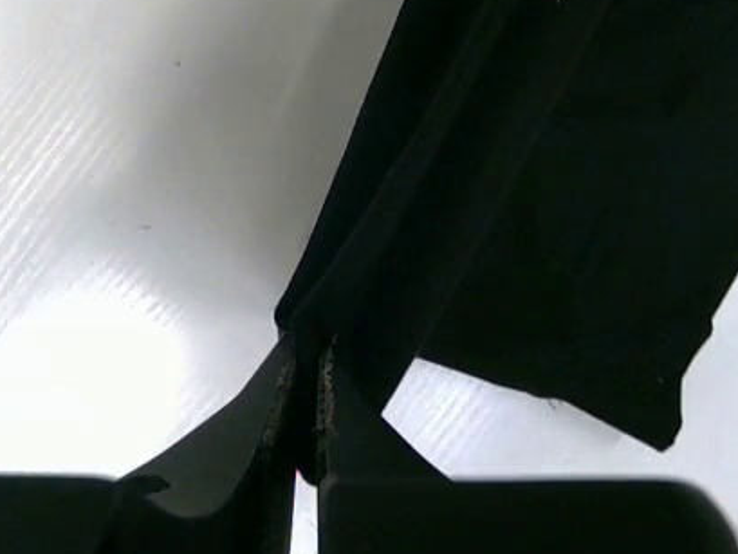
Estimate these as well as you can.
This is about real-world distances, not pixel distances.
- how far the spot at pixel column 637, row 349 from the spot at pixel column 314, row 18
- It's about 20.1 centimeters.
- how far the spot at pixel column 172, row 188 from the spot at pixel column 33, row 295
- It's about 6.8 centimeters.
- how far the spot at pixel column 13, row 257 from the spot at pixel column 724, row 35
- It's about 31.0 centimeters.
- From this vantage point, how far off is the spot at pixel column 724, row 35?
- Approximately 31.1 centimeters.
